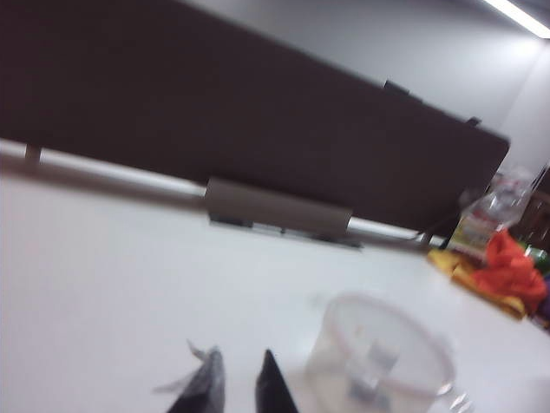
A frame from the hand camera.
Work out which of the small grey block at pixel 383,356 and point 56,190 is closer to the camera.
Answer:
The small grey block at pixel 383,356.
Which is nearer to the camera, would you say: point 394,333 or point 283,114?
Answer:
Point 394,333.
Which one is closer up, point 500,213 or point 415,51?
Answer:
Point 500,213.
